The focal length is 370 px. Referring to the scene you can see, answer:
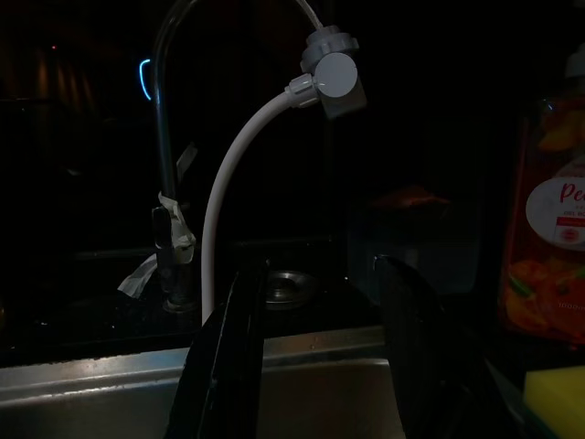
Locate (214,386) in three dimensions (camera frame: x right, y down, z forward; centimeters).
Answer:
(-1.3, 3.0, 6.3)

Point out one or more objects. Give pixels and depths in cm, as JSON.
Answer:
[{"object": "faucet", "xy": [166, 155], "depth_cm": 33.4}]

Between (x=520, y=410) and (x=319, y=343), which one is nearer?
(x=520, y=410)

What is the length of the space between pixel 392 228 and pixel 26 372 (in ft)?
1.172

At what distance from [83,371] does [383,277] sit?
0.333 meters

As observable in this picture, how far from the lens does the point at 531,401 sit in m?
0.237

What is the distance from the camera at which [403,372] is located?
0.080 m

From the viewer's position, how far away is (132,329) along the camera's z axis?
1.174 ft

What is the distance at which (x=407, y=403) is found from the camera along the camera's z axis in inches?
3.00

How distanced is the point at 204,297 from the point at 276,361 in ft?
0.305

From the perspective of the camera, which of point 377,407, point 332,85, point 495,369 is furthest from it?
point 377,407

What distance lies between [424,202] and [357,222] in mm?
70

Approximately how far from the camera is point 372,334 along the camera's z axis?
36.5cm

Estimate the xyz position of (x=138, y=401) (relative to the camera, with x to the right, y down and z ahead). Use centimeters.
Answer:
(-13.6, 17.0, 32.6)

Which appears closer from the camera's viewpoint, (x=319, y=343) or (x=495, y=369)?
(x=495, y=369)

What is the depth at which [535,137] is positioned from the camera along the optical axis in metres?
0.291

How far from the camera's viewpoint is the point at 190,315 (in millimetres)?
373

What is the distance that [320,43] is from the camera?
0.254 metres
